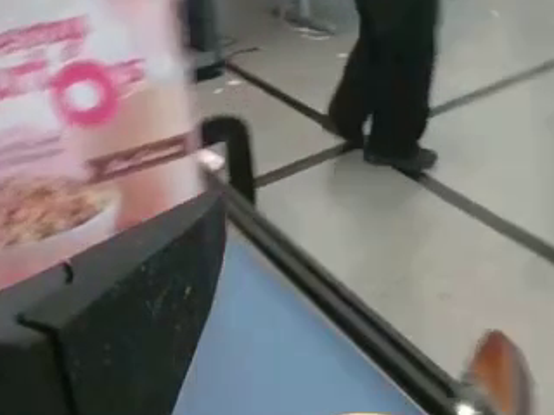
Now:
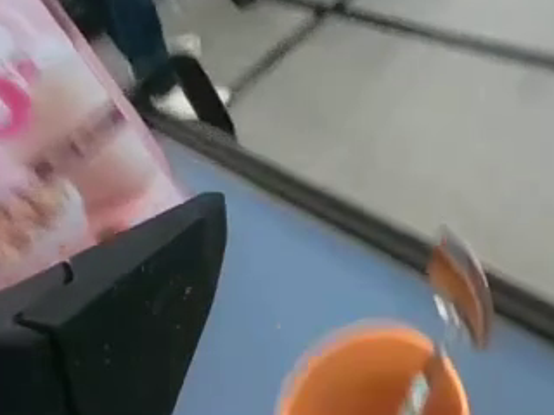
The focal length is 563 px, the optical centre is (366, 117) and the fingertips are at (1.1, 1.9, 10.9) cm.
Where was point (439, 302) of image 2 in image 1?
[462, 408]
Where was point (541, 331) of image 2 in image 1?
out of view
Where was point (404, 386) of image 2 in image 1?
out of view
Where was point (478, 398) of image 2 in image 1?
out of view
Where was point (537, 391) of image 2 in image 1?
out of view
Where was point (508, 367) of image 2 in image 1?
out of view
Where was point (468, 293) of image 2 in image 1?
[504, 387]
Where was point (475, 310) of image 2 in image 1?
[509, 402]
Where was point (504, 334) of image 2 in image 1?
out of view
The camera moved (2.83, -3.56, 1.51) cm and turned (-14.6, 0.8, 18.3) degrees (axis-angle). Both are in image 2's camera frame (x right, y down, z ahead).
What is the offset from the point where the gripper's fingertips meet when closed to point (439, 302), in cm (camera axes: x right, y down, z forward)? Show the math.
Same point in image 1: (462, 408)
Lens distortion: small
With the camera's turn undone = (462, 408) rotated by (14.6, -0.8, -18.3) degrees = (504, 207)
Shift in y = 207 - 302 = -95 px
Pixels from centre = 207 - 117 = 90 px
Depth = (focal length * move down - pixels from centre * move ahead) / shift = (563 * (-3.56) - 90 * 1.51) / (-95) = (-2004.28 - 135.9) / (-95) = -2140.18 / (-95) = 22.5 cm
Right of the camera = (x - centre x) * depth / focal length = (439 - 366) * 22.5 / 563 = 2.9 cm
Down from the camera = (y - centre y) * depth / focal length = (302 - 117) * 22.5 / 563 = 7.4 cm
From the fingertips = (right, down, depth) - fingertips = (2.9, 7.4, 22.5) - (1.1, 1.9, 10.9) = (1.8, 5.5, 11.6) cm
Between the fingers? no
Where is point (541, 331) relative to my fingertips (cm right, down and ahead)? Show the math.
Same point in image 1: out of view, so can't triangulate
Estimated depth ≈ 32.4 cm
Right of the camera = (x - centre x) * depth / focal length = (541 - 366) * 32.4 / 563 = 10.1 cm
Down from the camera = (y - centre y) * depth / focal length = (331 - 117) * 32.4 / 563 = 12.3 cm
From the fingertips = (right, down, depth) - fingertips = (10.1, 12.3, 32.4) - (1.1, 1.9, 10.9) = (9.0, 10.4, 21.5) cm
Between the fingers? no
